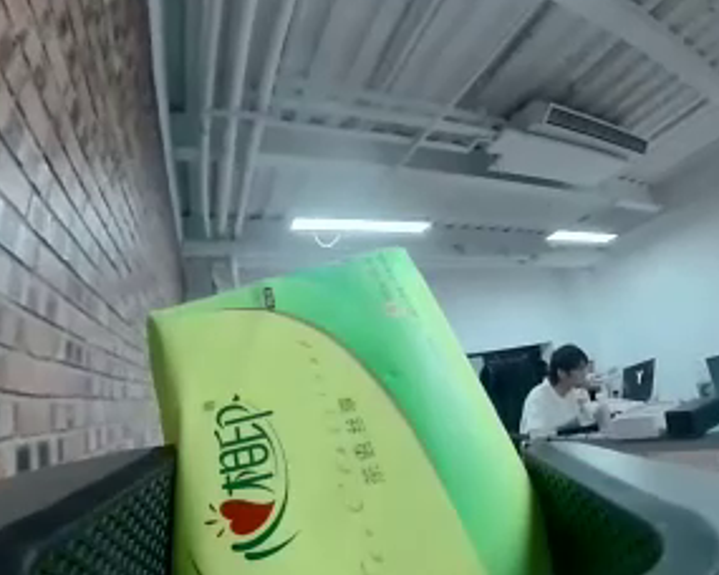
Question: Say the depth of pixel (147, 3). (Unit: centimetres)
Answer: About 94.9 centimetres.

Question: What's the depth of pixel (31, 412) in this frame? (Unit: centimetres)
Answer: 44.4 centimetres, roughly.

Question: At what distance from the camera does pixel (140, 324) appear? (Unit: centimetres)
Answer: 131.7 centimetres, roughly.

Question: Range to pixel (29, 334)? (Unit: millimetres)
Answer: Depth: 451 millimetres.

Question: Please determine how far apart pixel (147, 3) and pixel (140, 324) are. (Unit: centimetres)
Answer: approx 115.0 centimetres

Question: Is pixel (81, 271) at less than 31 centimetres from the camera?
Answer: nope

